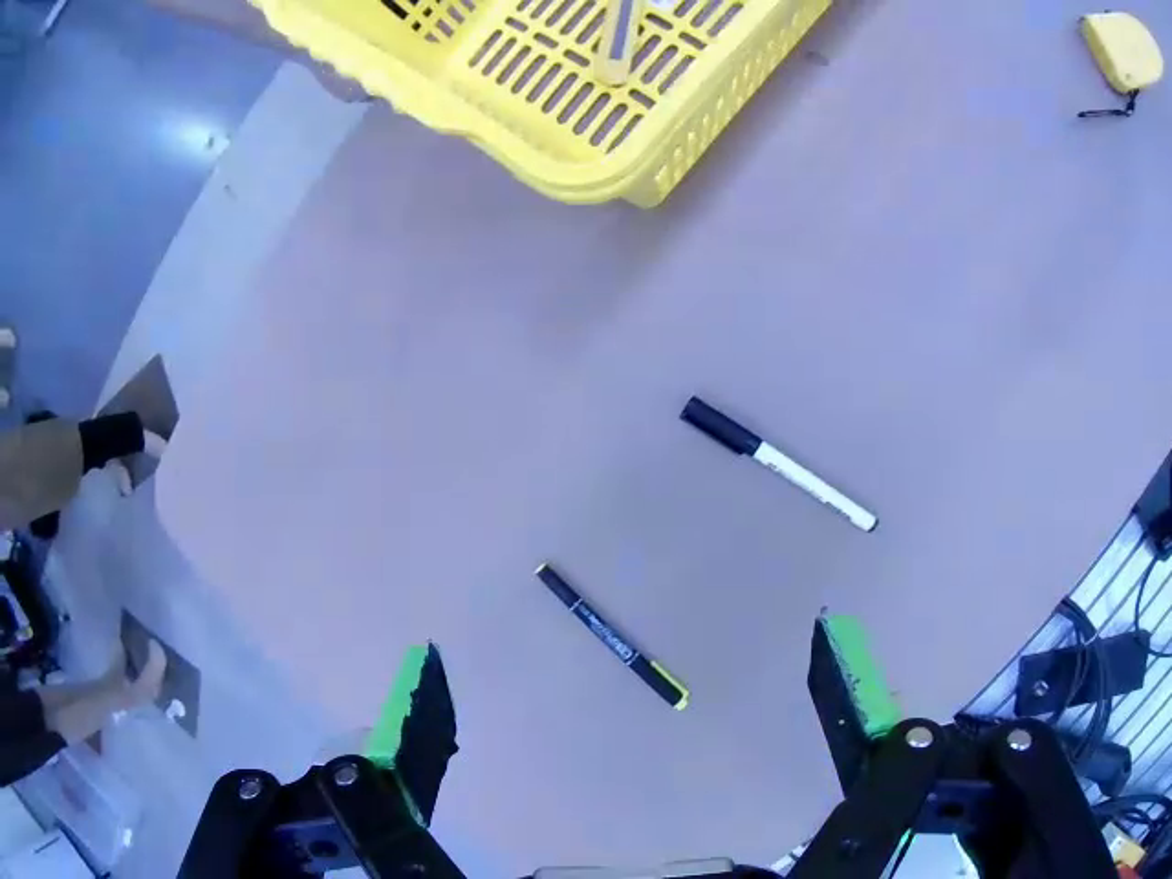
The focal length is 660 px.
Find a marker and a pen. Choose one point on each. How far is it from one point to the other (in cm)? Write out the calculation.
Marker: at (777, 466), depth ≈ 38.6 cm
Pen: at (610, 638), depth ≈ 41.8 cm
Difference across the image ≈ 15.0 cm
Depth difference = 41.8 − 38.6 = 3.2 cm
Straight-line distance = √(difference across the image² + depth difference²) = √(15.0² + 3.2²) = 15.3 cm
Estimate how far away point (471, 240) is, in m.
0.421
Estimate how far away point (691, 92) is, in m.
0.203
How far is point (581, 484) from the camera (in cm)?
42.0
